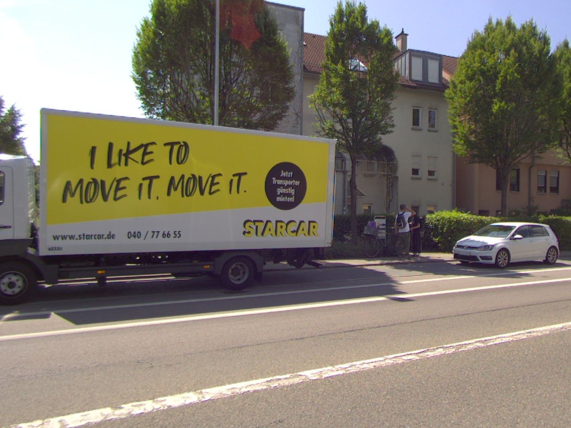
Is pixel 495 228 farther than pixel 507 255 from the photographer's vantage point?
Yes

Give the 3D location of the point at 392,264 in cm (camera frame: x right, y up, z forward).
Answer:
(339, -153, 1398)

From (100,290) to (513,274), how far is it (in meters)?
10.0

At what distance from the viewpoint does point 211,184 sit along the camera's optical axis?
967 cm

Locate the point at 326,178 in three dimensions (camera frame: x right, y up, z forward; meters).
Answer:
(0.99, 0.83, 10.86)

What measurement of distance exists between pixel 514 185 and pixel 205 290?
2541cm

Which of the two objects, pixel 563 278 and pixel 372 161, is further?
pixel 372 161

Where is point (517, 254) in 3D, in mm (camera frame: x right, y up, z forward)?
(7874, -1309, 14597)

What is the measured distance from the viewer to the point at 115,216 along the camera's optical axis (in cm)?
894

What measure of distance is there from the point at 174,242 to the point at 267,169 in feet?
8.29

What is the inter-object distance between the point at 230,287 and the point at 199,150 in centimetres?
293

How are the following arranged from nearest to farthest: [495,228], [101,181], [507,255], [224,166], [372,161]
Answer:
1. [101,181]
2. [224,166]
3. [507,255]
4. [495,228]
5. [372,161]

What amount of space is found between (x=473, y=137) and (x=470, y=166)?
16.9ft

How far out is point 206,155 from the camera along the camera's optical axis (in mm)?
9571

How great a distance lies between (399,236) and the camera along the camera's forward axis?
15973 millimetres

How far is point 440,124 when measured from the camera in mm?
26381

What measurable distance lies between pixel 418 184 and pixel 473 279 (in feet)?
52.6

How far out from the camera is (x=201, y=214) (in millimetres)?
9635

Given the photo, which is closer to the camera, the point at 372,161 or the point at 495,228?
the point at 495,228

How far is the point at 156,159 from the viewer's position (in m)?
9.18

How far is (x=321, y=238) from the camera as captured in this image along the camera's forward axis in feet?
35.8

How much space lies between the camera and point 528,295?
813 cm

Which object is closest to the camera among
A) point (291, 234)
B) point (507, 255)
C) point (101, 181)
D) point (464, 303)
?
point (464, 303)
